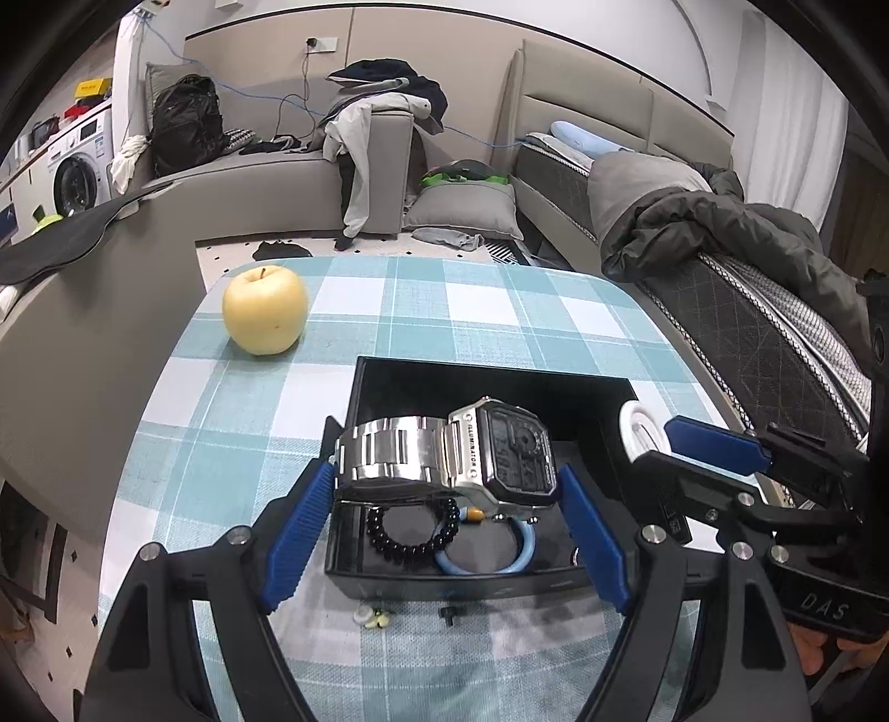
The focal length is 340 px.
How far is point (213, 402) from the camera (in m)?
0.23
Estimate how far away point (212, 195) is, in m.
0.94
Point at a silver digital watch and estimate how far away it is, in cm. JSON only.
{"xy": [489, 455], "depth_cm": 9.7}
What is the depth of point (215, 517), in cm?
16.8
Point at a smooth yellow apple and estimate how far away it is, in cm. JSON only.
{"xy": [264, 301], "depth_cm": 22.8}
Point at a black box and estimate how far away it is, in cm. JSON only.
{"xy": [578, 410], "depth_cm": 22.4}
